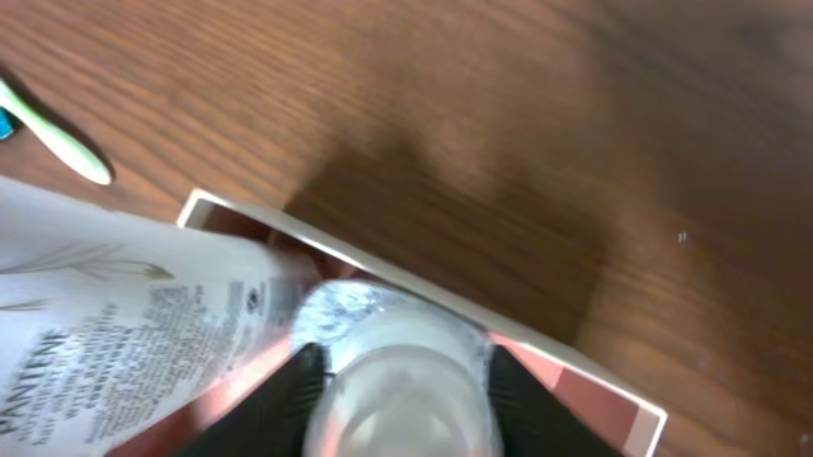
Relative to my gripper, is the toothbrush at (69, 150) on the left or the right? left
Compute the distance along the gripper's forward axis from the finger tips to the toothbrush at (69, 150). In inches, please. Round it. 7
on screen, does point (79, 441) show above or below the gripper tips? below
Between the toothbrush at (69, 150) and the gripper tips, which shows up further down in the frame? the gripper tips
